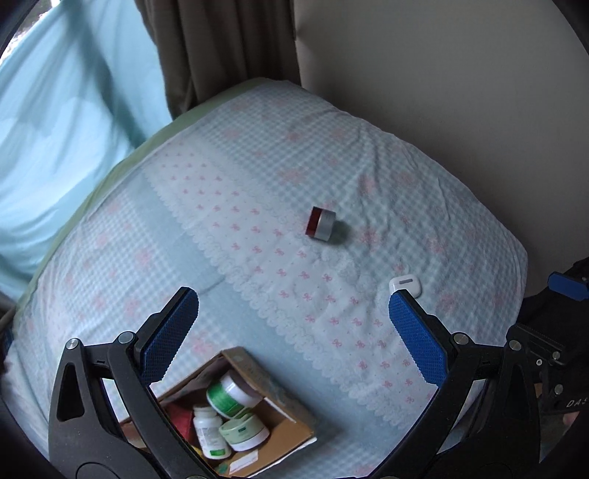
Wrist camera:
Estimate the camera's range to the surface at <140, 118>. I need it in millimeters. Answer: 649 mm, roughly.
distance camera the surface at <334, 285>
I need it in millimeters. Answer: The camera is 373 mm from the surface at <334, 285>.
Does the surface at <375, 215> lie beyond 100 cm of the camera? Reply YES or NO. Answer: NO
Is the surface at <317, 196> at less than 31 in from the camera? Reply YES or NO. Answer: YES
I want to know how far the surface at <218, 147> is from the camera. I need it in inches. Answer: It's 20.0 in away.
